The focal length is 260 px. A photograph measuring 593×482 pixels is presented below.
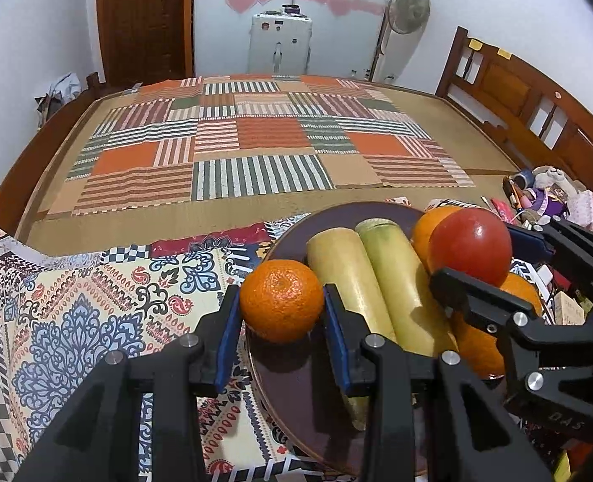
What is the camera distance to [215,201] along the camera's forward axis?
0.465m

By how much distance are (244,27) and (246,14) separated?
0.359 feet

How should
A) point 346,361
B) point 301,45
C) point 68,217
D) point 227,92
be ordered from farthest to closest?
point 301,45, point 227,92, point 68,217, point 346,361

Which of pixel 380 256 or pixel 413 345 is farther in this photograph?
pixel 380 256

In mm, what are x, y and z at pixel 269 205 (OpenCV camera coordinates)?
(-50, -66, 477)

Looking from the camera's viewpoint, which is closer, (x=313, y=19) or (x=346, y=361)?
(x=346, y=361)

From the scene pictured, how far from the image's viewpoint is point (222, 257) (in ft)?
0.602

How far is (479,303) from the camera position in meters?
0.086

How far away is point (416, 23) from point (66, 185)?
78.00 inches

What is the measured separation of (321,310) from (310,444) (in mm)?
68

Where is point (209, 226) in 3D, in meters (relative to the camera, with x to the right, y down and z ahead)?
(-0.150, -0.025, 0.428)

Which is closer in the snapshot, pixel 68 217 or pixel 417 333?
pixel 417 333

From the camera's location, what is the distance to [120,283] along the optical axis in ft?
0.509

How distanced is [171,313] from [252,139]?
553 mm

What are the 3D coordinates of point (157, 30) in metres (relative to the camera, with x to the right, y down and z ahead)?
(-1.206, -1.842, 1.443)

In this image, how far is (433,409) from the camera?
5.7 centimetres

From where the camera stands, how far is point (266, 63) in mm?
1299

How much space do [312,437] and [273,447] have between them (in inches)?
1.20

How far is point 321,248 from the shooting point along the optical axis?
0.484ft

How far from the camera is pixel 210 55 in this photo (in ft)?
4.660

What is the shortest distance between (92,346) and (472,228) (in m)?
0.232

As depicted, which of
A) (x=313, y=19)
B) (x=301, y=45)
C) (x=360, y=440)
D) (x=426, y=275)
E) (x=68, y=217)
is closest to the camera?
(x=360, y=440)

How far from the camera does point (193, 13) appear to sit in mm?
1113
